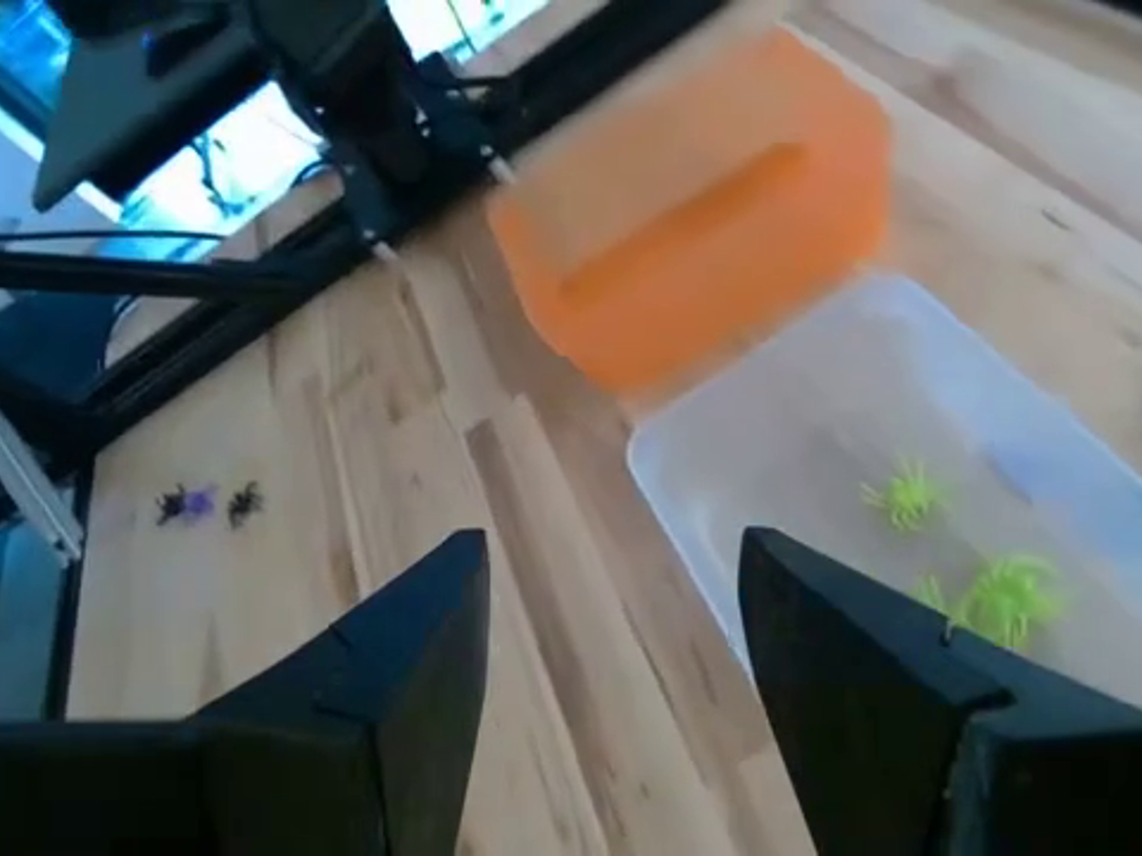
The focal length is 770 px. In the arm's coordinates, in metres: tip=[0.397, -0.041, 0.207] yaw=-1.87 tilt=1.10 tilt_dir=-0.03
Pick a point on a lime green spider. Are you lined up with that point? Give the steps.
Lime green spider: pixel (910, 498)
Spot straight below the gripper: (882, 835)
Gap right in the picture ≈ 0.042 m
Gap up in the picture ≈ 0.119 m
Picture right, in the arm's axes = (cos(yaw), sin(yaw)) = (cos(-1.87), sin(-1.87)) = (-0.295, -0.956)
Picture up, in the arm's axes = (-sin(yaw), cos(yaw)) = (0.956, -0.295)
Move = gap right × picture right + gap up × picture up = 0.042 × (-0.295, -0.956) + 0.119 × (0.956, -0.295) = (0.101, -0.075) m
Goal = tip + move = (0.397, -0.041) + (0.101, -0.075) = (0.498, -0.116) m
Distance to move = √(0.101² + (-0.075)²) = 0.126 m
Lined up (within 0.02 m)? 0.126 ≥ 0.02, so no
